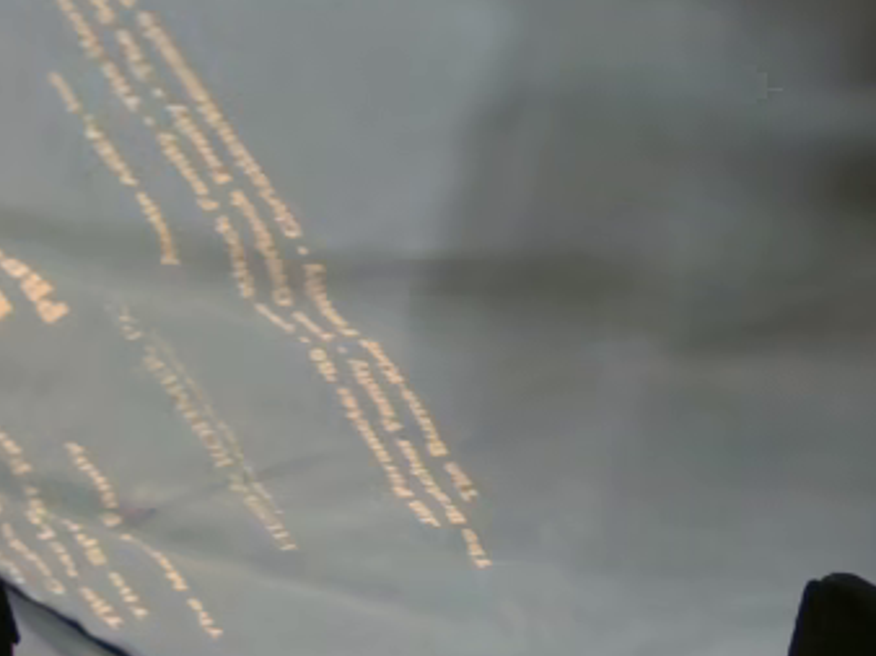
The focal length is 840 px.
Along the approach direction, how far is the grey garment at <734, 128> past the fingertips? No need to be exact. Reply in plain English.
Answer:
Measured along the approach axis, the fingertips are short of the grey garment at <734, 128> by 0.07 m.
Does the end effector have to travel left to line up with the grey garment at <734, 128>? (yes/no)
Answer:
no
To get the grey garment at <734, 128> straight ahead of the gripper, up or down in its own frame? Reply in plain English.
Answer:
To aim directly at the grey garment at <734, 128>, the end effector must shift, in its own frame, up.
